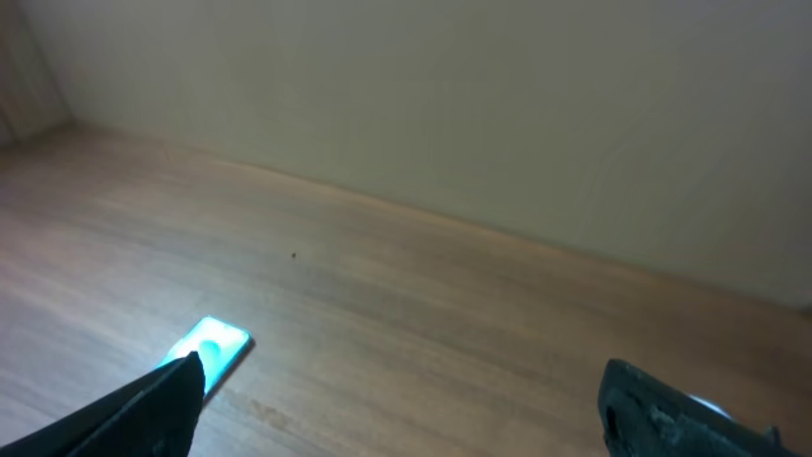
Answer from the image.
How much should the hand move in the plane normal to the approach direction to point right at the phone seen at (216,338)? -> Left 21.0 centimeters, then down 23.3 centimeters.
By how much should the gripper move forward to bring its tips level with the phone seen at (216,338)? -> 29.3 centimeters.
